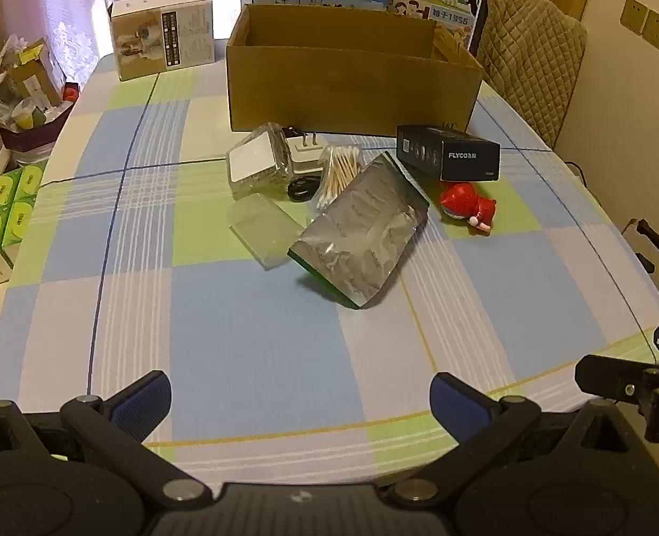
[request] point x=107, y=348 or point x=596, y=79 nearer to camera
Use a full sentence.
[reply] In the depth comparison of point x=107, y=348 and point x=596, y=79, the closer one is point x=107, y=348.
[request] Depth of point x=172, y=369 from the viewer? Use a full sentence.
[reply] In camera coordinates, point x=172, y=369 has a depth of 28.7 centimeters.
[request] what is distance of point x=138, y=262 to the camera
Use a full sentence.
[reply] The range from the camera to point x=138, y=262 is 35.1 centimeters.
[request] farther from camera: point x=619, y=280 or point x=153, y=133? Use a full sentence.
[reply] Between point x=619, y=280 and point x=153, y=133, the more distant from the lens is point x=153, y=133.
[request] Estimate how far point x=508, y=349 lies from point x=138, y=262 in the physical scene. Use a full sentence.
[reply] Measured point to point, point x=138, y=262 and point x=508, y=349 are 35.7 centimeters apart.
[request] Give me the range from the camera to point x=508, y=349. Use a full sentence.
[reply] The distance from the camera to point x=508, y=349 is 33.2 centimeters.
[request] What is the Euclidean distance between point x=153, y=133 and point x=172, y=369? Use a full sentence.
[reply] The direct distance between point x=153, y=133 and point x=172, y=369 works out to 35.7 centimeters.
